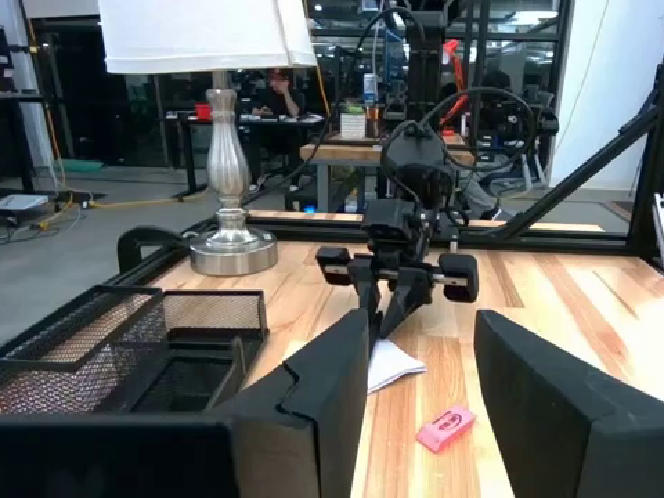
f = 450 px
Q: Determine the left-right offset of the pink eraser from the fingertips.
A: 33 mm to the right
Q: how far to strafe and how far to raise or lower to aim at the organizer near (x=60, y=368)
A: 191 mm to the left and 89 mm down
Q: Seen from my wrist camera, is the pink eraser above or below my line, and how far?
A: 185 mm down
